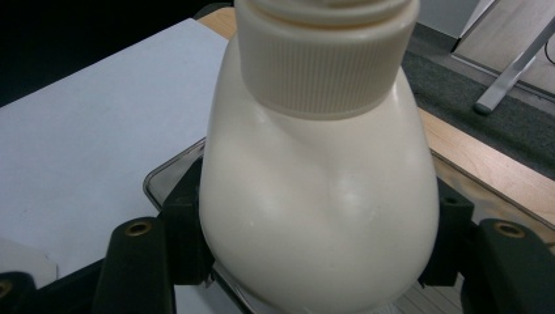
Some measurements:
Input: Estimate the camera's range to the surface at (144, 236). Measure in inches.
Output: The distance between the lens and the surface at (144, 236) is 2.5 inches.
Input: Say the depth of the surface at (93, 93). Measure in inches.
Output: In this image, the depth of the surface at (93, 93) is roughly 13.1 inches.
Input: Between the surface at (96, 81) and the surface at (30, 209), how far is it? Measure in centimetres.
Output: The surface at (30, 209) and the surface at (96, 81) are 16.8 centimetres apart.
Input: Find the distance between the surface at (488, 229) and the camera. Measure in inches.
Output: From the lens, the surface at (488, 229) is about 2.6 inches away.
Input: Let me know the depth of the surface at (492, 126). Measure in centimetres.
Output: The depth of the surface at (492, 126) is 111.9 centimetres.
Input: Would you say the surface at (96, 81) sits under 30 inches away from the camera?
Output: Yes.
